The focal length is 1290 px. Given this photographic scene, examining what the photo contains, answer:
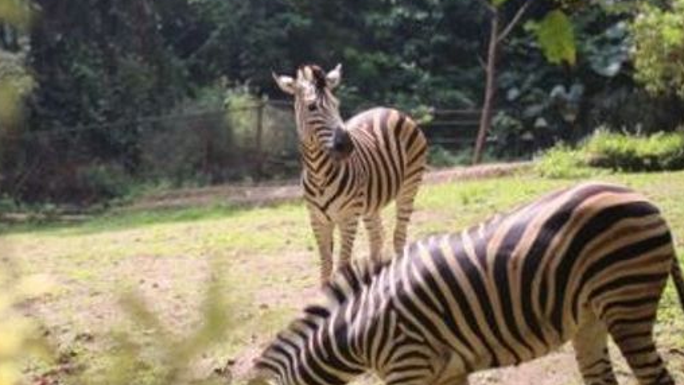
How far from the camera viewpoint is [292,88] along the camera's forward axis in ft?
33.9

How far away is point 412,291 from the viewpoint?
5581mm

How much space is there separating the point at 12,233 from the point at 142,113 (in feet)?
29.5

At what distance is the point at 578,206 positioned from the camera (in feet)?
18.7

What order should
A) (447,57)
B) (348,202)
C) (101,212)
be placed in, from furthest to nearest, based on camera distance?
(447,57)
(101,212)
(348,202)

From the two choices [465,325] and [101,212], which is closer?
[465,325]

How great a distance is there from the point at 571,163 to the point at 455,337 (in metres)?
11.3

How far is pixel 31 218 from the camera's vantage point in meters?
19.0

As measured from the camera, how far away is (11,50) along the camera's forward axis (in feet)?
76.3

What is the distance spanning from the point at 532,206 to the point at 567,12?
3367mm

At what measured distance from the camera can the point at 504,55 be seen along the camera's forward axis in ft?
91.1

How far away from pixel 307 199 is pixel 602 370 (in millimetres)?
3927

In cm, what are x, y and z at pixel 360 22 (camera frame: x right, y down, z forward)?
(40, -388, 2954)

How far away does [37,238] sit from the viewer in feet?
47.9

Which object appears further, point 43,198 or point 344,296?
point 43,198

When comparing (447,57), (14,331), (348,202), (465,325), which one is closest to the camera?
(14,331)

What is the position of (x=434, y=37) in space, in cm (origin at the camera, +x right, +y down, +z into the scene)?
(198, -337, 2818)

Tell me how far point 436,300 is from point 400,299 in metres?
0.16

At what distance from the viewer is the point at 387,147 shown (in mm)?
10193

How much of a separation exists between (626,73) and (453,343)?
21.1 metres

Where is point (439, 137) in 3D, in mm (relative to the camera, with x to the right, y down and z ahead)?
(1969, -1107, 26445)

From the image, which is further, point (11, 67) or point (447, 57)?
point (447, 57)

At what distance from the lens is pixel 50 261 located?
1166 cm
